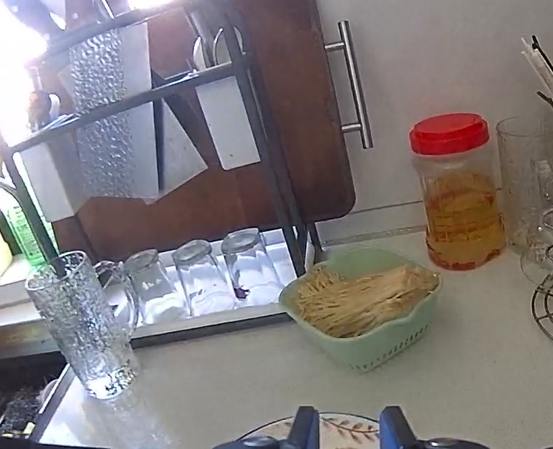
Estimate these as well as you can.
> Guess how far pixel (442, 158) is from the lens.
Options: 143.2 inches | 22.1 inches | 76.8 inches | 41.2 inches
22.1 inches
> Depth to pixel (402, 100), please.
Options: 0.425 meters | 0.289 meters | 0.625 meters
0.625 meters
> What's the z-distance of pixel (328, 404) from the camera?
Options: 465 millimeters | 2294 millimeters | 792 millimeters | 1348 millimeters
465 millimeters
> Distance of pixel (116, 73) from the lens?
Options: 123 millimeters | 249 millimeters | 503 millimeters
503 millimeters
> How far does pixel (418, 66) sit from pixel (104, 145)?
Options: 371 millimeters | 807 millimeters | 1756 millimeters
371 millimeters
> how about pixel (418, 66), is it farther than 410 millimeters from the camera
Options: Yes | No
Yes
